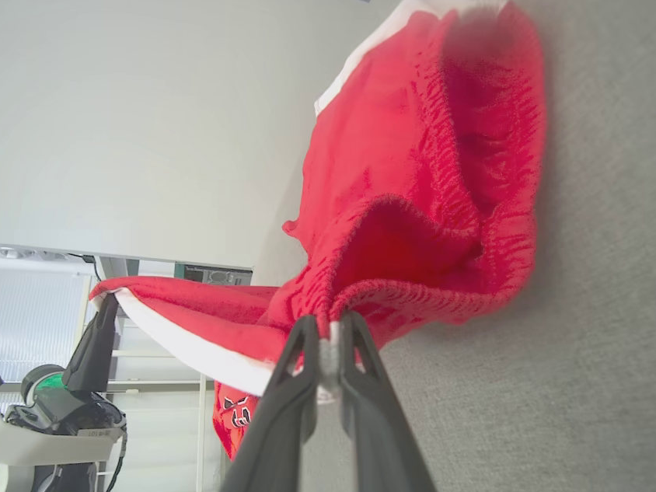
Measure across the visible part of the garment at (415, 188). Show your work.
Actual size ≈ 16.7 cm
Edge pixels: (212, 377), (541, 72)
Size in the image = sqrt((541 - 212)^2 + (377 - 72)^2) = 449 px
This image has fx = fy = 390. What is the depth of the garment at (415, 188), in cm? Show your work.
Distance from the camera = focal length * actual size / size in the image = 390 * 16.7 / 449 = 14.5 cm
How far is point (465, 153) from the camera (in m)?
0.167
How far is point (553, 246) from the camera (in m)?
0.129
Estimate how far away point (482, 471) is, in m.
0.153
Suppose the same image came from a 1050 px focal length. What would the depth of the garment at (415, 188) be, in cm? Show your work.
Distance from the camera = focal length * actual size / size in the image = 1050 * 16.7 / 449 = 39.1 cm
